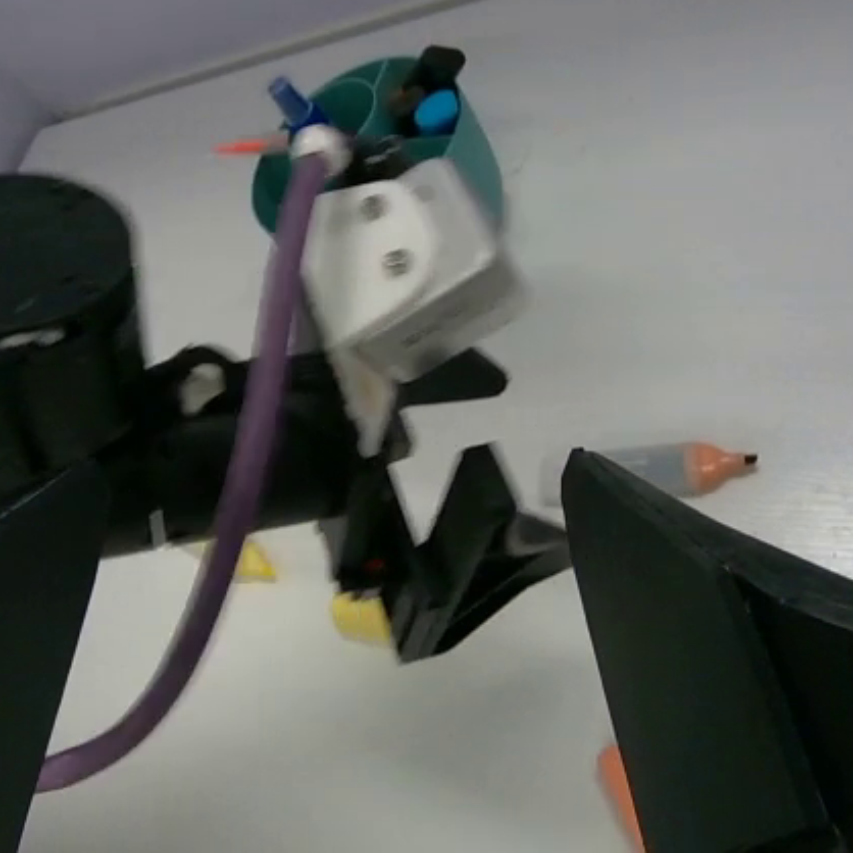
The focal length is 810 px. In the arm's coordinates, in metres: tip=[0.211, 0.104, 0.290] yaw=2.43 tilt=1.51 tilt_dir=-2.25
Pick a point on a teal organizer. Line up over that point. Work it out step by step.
Teal organizer: pixel (354, 98)
Where the gripper would land: (669, 737)
Error right in the picture ≈ -0.083 m
Error up in the picture ≈ 0.351 m
Picture right, in the arm's axes = (cos(yaw), sin(yaw)) = (cos(2.43), sin(2.43)) = (-0.757, 0.653)
Picture up, in the arm's axes = (-sin(yaw), cos(yaw)) = (-0.653, -0.757)
Move = error right × picture right + error up × picture up = -0.083 × (-0.757, 0.653) + 0.351 × (-0.653, -0.757) = (-0.166, -0.320) m
Goal = tip + move = (0.211, 0.104) + (-0.166, -0.320) = (0.045, -0.216) m
Length of the move = √((-0.166)² + (-0.320)²) = 0.360 m
Lined up before the move (within 0.02 m)? 0.360 ≥ 0.02, so no
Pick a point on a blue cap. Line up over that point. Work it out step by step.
Blue cap: pixel (435, 113)
Where the gripper would land: (669, 737)
Error right in the picture ≈ -0.027 m
Error up in the picture ≈ 0.291 m
Picture right, in the arm's axes = (cos(yaw), sin(yaw)) = (cos(2.43), sin(2.43)) = (-0.757, 0.653)
Picture up, in the arm's axes = (-sin(yaw), cos(yaw)) = (-0.653, -0.757)
Move = error right × picture right + error up × picture up = -0.027 × (-0.757, 0.653) + 0.291 × (-0.653, -0.757) = (-0.170, -0.238) m
Goal = tip + move = (0.211, 0.104) + (-0.170, -0.238) = (0.041, -0.134) m
Length of the move = √((-0.170)² + (-0.238)²) = 0.292 m
Lined up before the move (within 0.02 m)? 0.292 ≥ 0.02, so no
